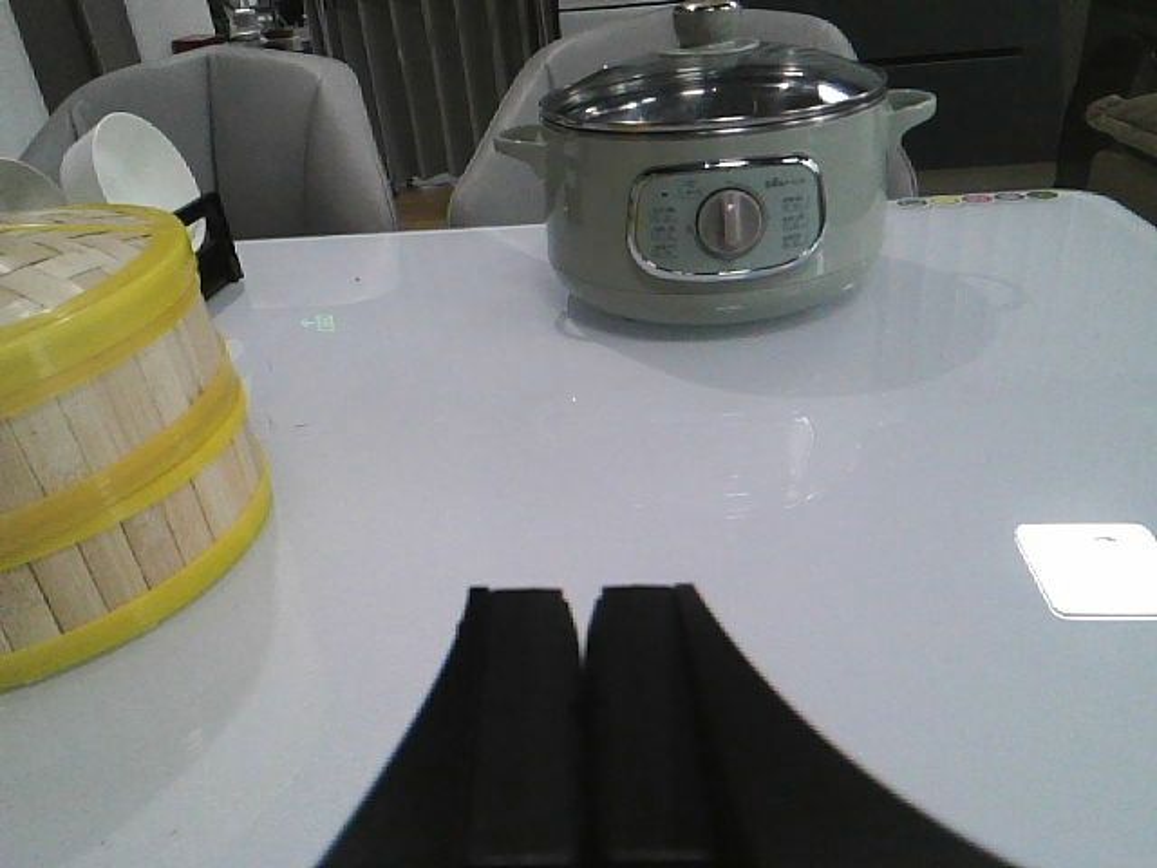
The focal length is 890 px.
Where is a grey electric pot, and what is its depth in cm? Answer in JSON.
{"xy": [713, 172], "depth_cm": 53.0}
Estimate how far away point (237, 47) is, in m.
1.02
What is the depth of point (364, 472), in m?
0.49
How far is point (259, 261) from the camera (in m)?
0.83
